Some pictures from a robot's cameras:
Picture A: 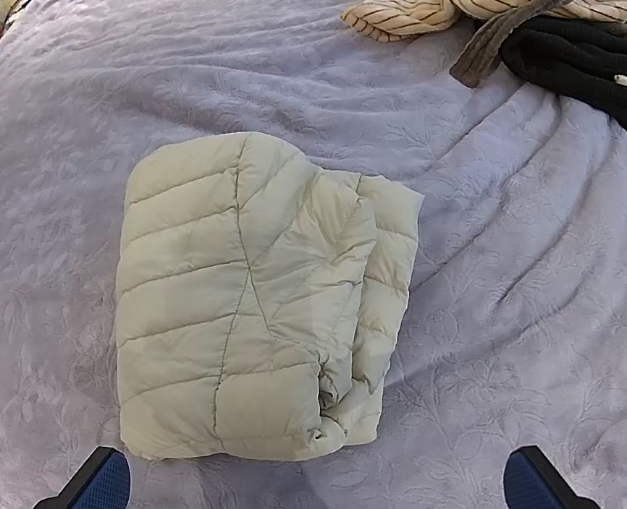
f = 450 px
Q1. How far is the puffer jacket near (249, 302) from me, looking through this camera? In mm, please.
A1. Approx. 315 millimetres.

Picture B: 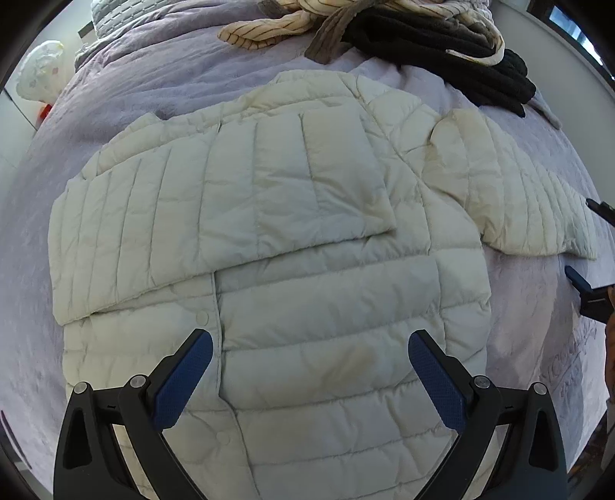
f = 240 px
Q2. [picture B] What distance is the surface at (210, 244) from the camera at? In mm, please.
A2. Approx. 150 millimetres.

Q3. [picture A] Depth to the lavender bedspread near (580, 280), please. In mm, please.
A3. Approx. 382 millimetres.

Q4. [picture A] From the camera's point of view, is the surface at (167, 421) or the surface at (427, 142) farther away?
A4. The surface at (427, 142).

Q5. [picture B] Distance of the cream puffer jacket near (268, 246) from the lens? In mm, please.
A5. Approx. 151 millimetres.

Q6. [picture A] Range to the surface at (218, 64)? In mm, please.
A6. Approx. 641 millimetres.

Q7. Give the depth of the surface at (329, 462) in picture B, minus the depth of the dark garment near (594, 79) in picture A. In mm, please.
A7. -358 millimetres.

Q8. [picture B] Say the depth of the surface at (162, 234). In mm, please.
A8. Approx. 153 millimetres.

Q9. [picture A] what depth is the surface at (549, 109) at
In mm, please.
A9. Approx. 509 millimetres.

